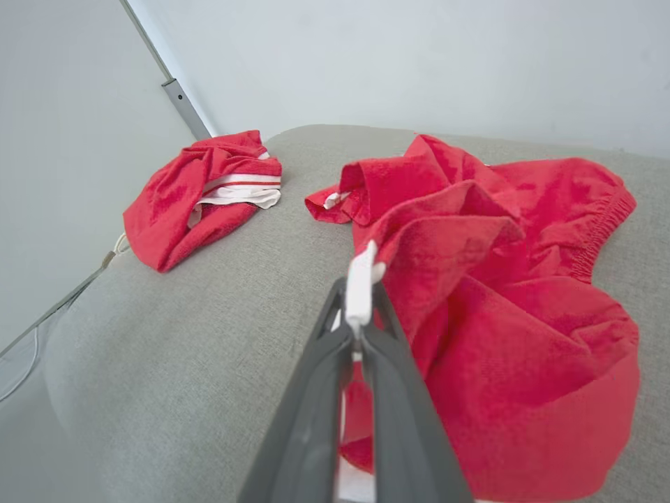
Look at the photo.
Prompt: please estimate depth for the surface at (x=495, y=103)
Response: 48.3cm

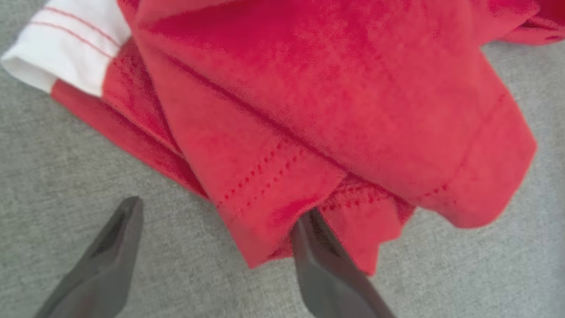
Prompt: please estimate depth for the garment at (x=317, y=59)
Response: 8.8cm

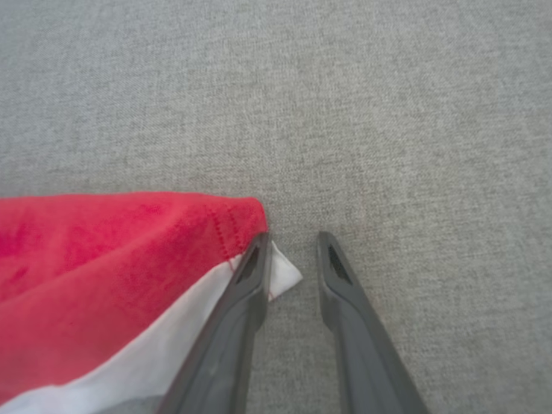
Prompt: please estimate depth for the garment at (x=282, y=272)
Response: 9.5cm

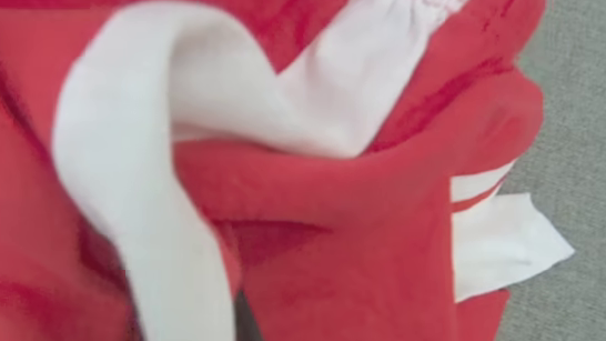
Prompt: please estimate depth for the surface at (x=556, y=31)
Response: 21.2cm

